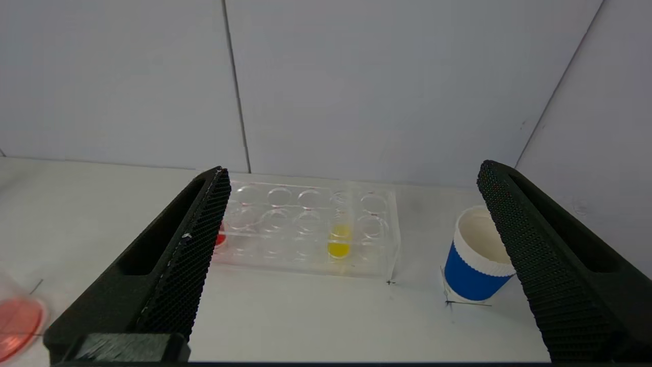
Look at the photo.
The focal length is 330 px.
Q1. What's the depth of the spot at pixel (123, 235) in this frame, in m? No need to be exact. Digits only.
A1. 0.42

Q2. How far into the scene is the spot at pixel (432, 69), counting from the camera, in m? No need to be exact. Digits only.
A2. 0.40

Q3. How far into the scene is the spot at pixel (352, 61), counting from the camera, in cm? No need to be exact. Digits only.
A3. 40

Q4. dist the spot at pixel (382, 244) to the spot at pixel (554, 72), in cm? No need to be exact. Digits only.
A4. 29

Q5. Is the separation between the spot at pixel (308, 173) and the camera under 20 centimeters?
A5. Nope.

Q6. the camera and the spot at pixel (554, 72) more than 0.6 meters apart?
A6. Nope.

